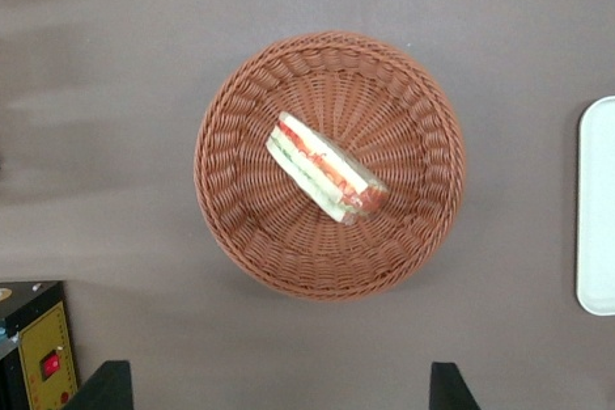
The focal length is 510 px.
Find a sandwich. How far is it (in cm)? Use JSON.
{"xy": [327, 167], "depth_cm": 50.0}
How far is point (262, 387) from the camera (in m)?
0.67
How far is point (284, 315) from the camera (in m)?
0.64
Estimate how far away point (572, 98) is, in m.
0.58
